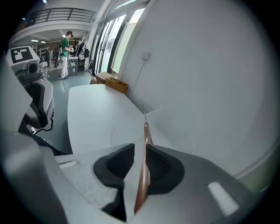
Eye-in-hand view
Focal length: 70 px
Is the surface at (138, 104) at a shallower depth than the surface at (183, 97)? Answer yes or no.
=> No
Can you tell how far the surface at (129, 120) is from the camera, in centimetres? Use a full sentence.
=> The camera is separated from the surface at (129, 120) by 54.3 cm.
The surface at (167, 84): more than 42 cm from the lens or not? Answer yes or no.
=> Yes
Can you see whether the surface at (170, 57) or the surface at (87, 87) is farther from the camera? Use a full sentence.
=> Ranking the surface at (170, 57) and the surface at (87, 87) by depth, the farther comes out as the surface at (87, 87).
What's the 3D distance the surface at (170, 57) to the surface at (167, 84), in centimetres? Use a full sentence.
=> The vector from the surface at (170, 57) to the surface at (167, 84) has a length of 24.4 cm.
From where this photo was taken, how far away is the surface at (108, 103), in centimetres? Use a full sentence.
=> The z-distance from the camera to the surface at (108, 103) is 59.1 cm.
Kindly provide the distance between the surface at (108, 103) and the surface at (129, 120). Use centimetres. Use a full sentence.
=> Measured in 3D, the distance from the surface at (108, 103) to the surface at (129, 120) is 26.6 cm.
